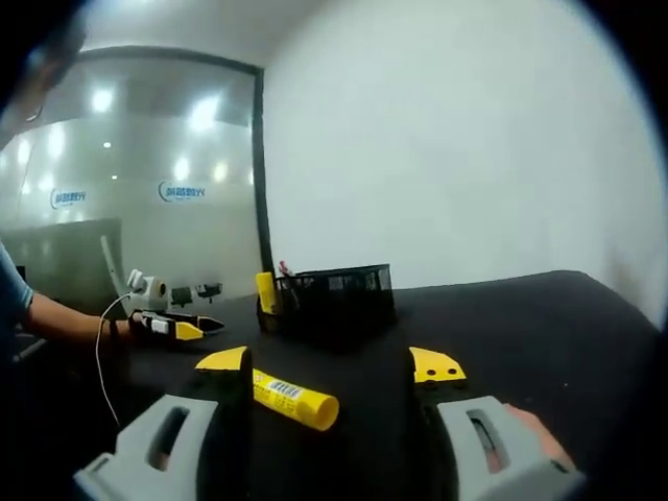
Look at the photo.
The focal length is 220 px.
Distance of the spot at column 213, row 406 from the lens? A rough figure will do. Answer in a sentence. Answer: I'd say 5 cm.
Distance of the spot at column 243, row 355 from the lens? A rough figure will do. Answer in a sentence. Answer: I'd say 9 cm.
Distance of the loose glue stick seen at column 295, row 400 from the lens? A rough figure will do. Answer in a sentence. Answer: I'd say 13 cm.
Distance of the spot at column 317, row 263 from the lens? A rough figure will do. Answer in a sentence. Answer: I'd say 90 cm.
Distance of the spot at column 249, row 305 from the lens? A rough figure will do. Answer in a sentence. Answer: I'd say 71 cm.
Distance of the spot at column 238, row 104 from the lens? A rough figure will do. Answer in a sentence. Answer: I'd say 109 cm.
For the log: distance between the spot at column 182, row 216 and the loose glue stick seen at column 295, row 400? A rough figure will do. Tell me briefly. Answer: roughly 102 cm
